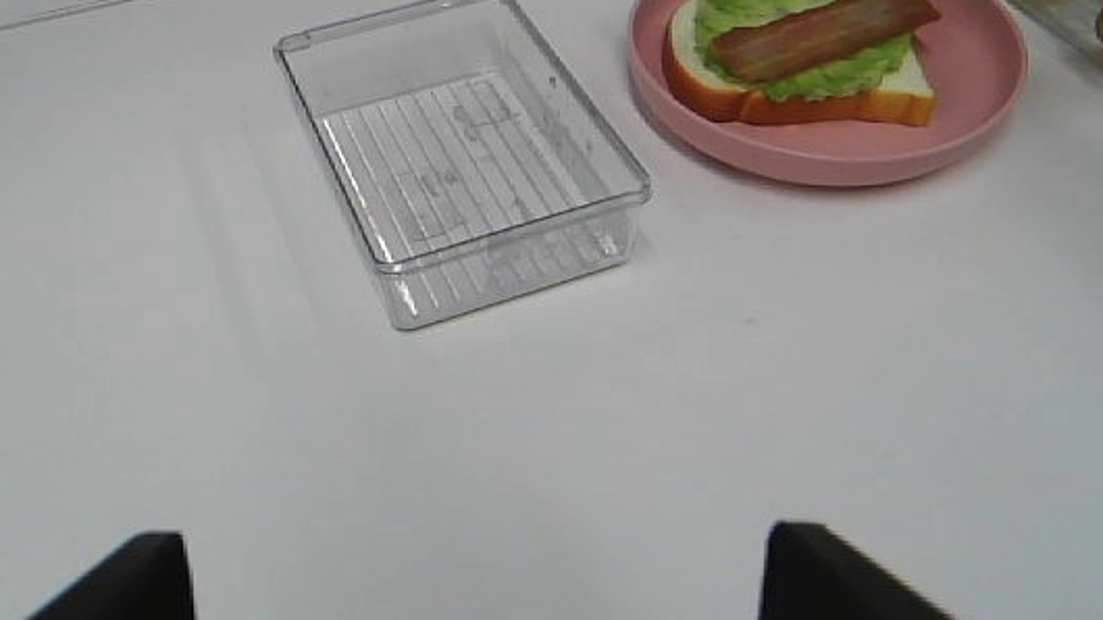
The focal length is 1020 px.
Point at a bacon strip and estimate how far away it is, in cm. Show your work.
Location: (793, 42)
Edges: (722, 64), (927, 0)
Size in pixels = sqrt((927 - 722)^2 + (64 - 0)^2) = 215 px
Real size: about 12.2 cm
Depth = focal length * real size / size in pixels = 1020 * 12.2 / 215 = 57.9 cm
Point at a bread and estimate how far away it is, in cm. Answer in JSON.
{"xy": [904, 94], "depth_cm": 53.9}
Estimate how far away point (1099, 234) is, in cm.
49.8
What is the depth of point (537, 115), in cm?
56.9
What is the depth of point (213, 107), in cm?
59.4
